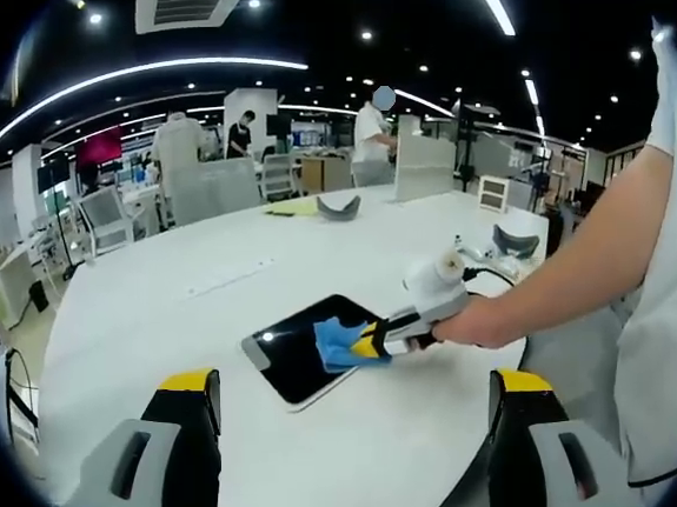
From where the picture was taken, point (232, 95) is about 4.66 metres away.
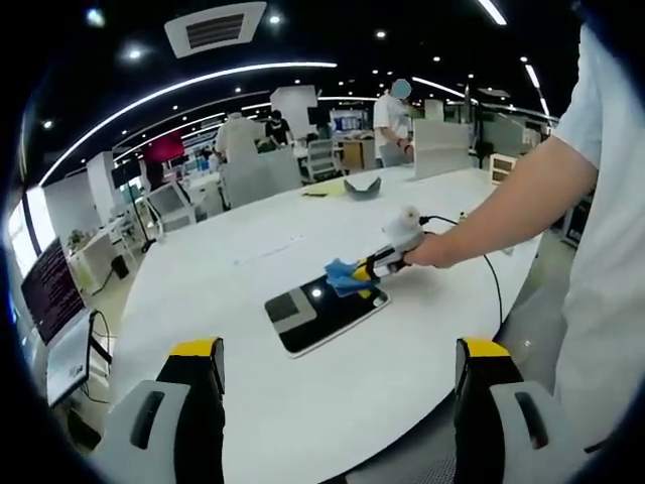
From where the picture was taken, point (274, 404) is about 0.26 metres away.
